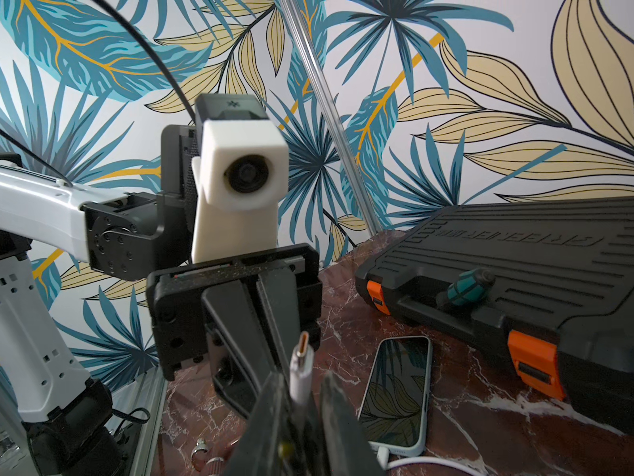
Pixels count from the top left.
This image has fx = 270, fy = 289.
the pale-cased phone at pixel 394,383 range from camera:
34.5 cm
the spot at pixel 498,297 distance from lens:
29.6 cm
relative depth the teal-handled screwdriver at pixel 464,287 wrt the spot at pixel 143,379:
-34.7 cm
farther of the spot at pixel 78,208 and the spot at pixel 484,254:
the spot at pixel 484,254
